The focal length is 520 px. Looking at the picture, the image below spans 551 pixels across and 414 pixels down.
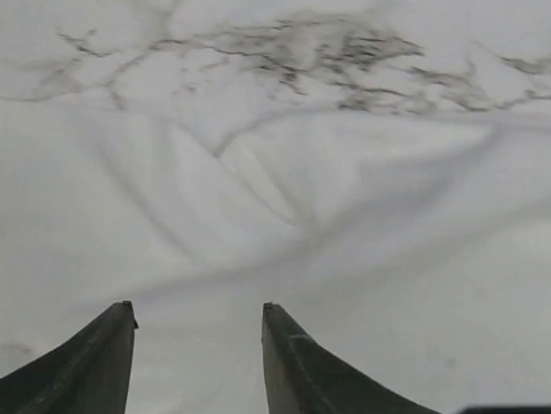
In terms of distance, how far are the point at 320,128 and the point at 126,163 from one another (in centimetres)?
10.1

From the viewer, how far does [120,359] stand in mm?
126

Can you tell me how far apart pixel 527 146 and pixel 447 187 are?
1.62 inches

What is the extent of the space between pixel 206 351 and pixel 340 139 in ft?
0.417

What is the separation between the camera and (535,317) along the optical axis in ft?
0.882

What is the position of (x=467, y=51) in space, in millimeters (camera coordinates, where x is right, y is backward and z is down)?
(96, -281, -78)

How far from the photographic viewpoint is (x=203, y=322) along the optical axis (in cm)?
26.1

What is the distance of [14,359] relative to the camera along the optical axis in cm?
25.3

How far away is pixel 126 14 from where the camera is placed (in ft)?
0.884

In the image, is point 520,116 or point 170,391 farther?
point 520,116

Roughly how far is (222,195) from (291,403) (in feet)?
0.595

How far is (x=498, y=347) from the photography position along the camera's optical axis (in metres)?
0.267

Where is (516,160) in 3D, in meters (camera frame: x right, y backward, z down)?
(0.117, -0.270, -0.022)

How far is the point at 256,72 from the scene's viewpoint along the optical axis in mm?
272

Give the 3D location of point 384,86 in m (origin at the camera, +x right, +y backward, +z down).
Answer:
(0.054, -0.277, -0.060)

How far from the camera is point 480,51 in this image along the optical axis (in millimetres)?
282

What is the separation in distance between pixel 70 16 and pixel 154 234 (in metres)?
0.121

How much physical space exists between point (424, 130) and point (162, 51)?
0.139m

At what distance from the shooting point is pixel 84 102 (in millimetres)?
265
